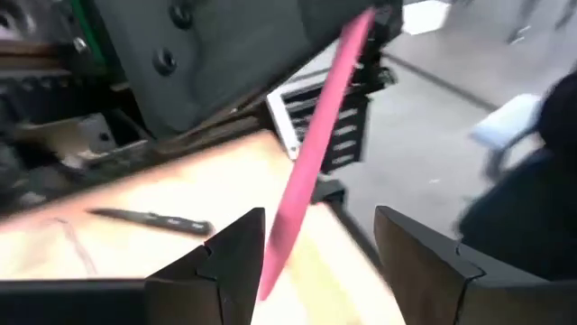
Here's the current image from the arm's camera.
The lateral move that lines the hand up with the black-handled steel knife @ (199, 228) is 0.13 meters left.
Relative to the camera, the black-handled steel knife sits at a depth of 0.39 meters.
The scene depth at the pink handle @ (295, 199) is 0.10 meters.
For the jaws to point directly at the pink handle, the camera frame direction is up.
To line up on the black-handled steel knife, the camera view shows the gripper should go down.
